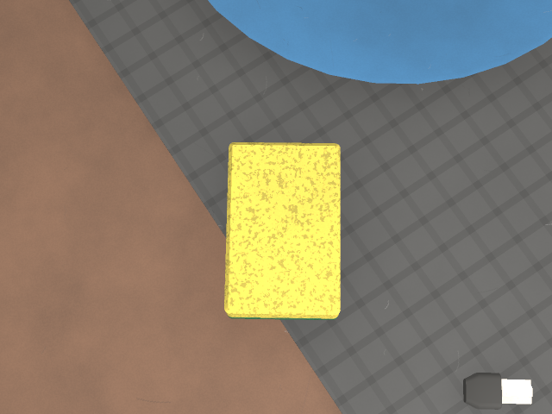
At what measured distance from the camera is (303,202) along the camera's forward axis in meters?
0.461

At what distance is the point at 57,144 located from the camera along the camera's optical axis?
49.9cm

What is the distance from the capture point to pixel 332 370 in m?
0.468

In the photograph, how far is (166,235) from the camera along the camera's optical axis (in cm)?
48.7

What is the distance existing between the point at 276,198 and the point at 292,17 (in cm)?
10.4

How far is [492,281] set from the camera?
477 mm

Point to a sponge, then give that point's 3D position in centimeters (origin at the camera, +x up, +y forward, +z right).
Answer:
(283,231), at (-1.2, 45.8, 0.4)

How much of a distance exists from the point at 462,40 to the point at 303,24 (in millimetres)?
85

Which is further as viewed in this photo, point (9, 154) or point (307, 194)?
point (9, 154)

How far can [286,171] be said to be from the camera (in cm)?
46.5

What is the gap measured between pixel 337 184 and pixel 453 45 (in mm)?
101

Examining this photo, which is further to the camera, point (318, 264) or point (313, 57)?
point (313, 57)

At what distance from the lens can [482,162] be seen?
1.613 ft

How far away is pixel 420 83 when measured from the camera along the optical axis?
481mm

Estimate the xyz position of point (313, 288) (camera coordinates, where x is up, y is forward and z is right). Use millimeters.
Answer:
(-40, 451, 18)

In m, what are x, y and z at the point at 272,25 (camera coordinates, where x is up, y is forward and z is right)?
(0.097, 0.492, -0.002)

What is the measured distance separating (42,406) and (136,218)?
107 millimetres
